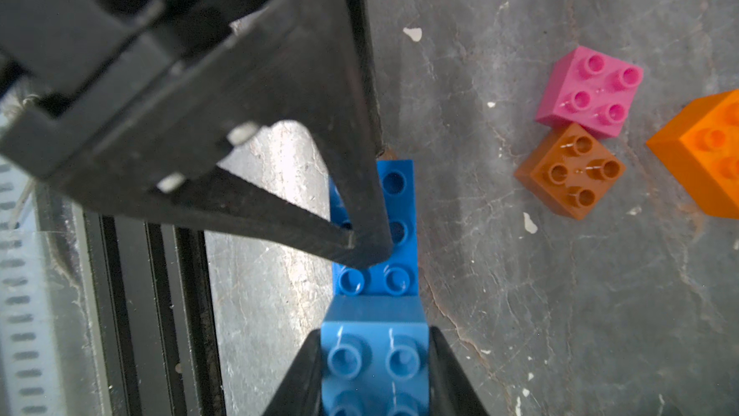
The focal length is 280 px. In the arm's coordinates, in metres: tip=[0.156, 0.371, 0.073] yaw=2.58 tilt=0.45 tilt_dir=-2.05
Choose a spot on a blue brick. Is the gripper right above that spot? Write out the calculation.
Blue brick: pixel (373, 370)
Where the gripper would land: (375, 342)
Offset right in the image ≈ 0.000 m
Offset up in the image ≈ 0.002 m
Image right, in the arm's axes = (cos(yaw), sin(yaw)) = (cos(2.58), sin(2.58)) = (-0.846, 0.533)
Image up, in the arm's axes = (-sin(yaw), cos(yaw)) = (-0.533, -0.846)
Move = offset right × image right + offset up × image up = 0.000 × (-0.846, 0.533) + 0.002 × (-0.533, -0.846) = (-0.001, -0.002) m
New position = tip + move = (0.156, 0.371) + (-0.001, -0.002) = (0.155, 0.369) m
Distance to move = √((-0.001)² + (-0.002)²) = 0.002 m
Lined up (within 0.02 m)? 0.002 < 0.02, so yes
